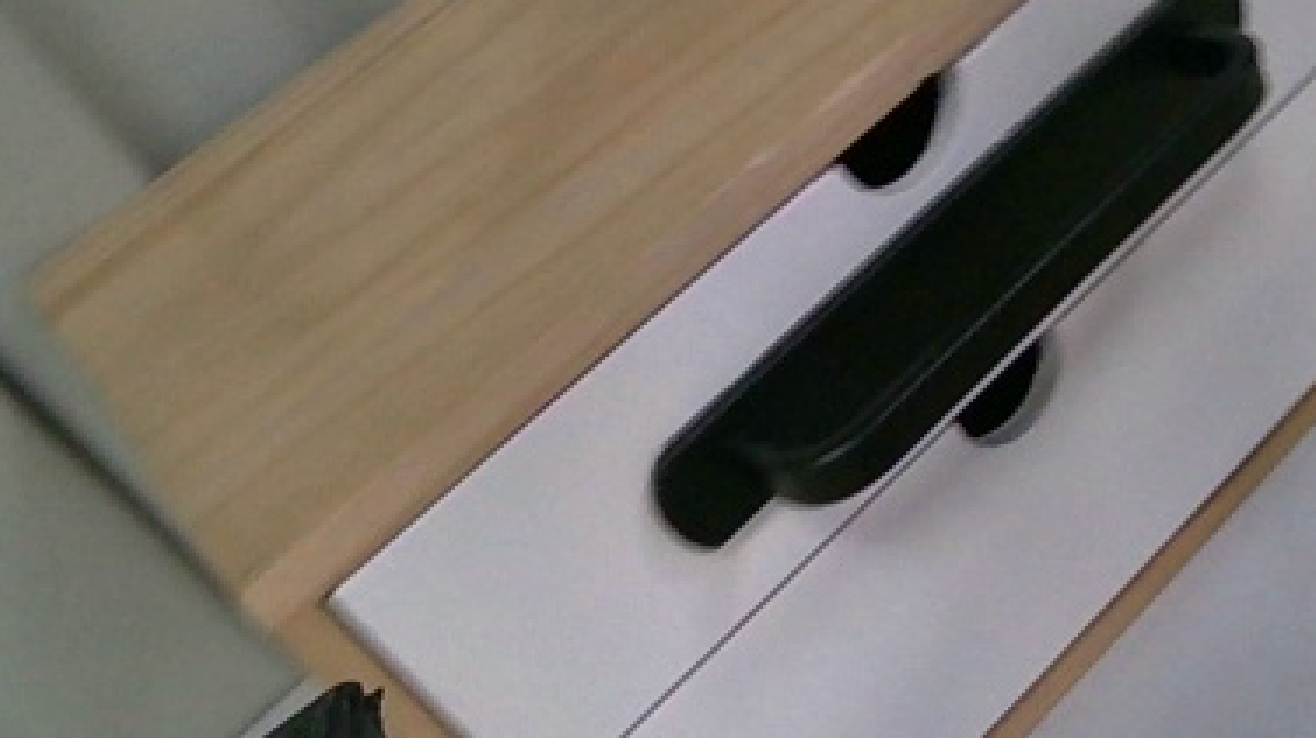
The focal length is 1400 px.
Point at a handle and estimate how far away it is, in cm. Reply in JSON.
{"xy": [953, 299], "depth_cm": 30.7}
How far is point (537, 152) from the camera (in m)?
0.346
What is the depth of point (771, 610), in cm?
33.7
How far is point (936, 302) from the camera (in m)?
0.308
